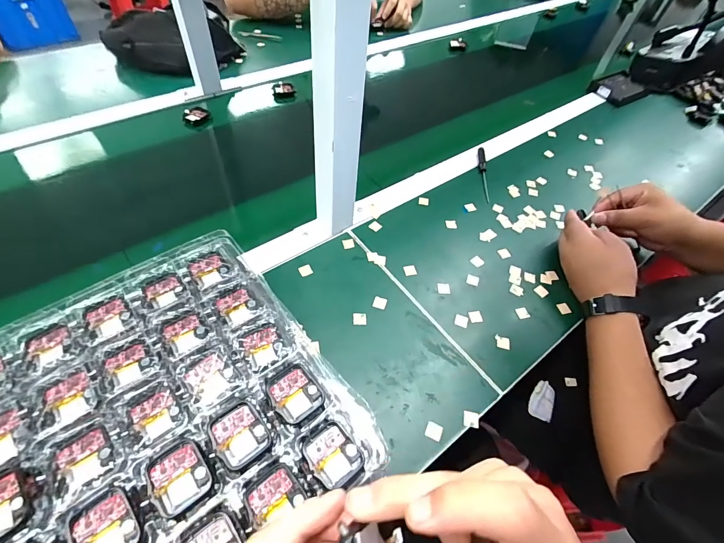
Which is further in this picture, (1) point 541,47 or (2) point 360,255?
(1) point 541,47

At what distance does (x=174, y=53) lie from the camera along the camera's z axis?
0.718 meters

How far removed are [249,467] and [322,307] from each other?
217mm

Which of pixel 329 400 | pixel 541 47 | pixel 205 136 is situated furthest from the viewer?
pixel 541 47

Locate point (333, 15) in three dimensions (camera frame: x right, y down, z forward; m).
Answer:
(-0.024, -0.217, 0.307)

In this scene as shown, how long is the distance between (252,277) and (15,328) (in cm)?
20.4

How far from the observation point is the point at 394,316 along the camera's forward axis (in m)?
0.458

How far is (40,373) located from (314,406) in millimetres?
233

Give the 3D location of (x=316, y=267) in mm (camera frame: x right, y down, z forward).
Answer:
(-63, -5, 494)

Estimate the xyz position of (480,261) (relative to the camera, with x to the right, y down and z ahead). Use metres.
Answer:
(0.173, -0.015, 0.527)

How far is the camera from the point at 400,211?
0.575 m

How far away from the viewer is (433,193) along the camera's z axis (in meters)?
0.602

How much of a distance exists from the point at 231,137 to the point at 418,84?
143.8cm

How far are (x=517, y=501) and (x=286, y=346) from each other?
0.228 meters

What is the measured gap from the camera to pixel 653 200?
50.7 cm

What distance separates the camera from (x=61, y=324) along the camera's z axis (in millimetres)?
329

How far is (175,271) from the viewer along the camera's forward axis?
0.371 meters

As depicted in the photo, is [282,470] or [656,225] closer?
[282,470]

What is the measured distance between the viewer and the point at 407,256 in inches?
20.54

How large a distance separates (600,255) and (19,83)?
1160mm

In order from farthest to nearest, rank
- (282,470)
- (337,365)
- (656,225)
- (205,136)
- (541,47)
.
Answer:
(541,47) > (205,136) > (656,225) > (337,365) > (282,470)

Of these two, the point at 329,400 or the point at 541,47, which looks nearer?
the point at 329,400

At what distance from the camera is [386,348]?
43.4 cm
